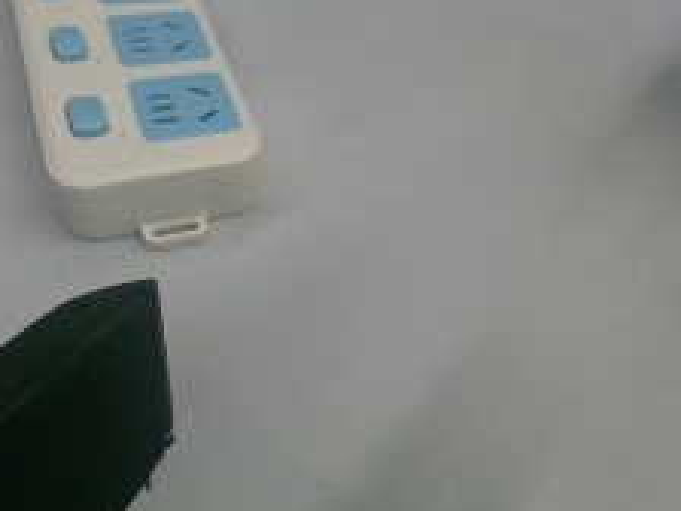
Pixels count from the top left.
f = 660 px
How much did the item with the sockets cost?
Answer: Can't tell from the photo.
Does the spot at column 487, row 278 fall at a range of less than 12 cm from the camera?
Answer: no
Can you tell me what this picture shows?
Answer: A white power strip with light blue sockets and switches lies on a plain pale grey surface, with a dark, angular object poking in at the lower left.
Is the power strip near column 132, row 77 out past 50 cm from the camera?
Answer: no
